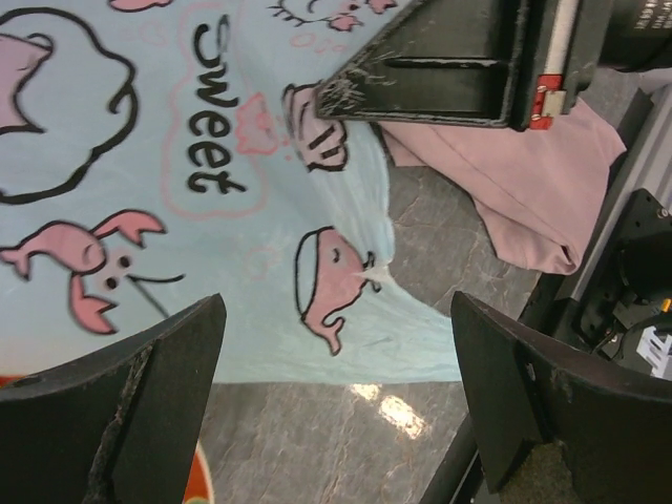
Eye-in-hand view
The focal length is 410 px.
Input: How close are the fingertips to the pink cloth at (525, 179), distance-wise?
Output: Around 27.7 centimeters.
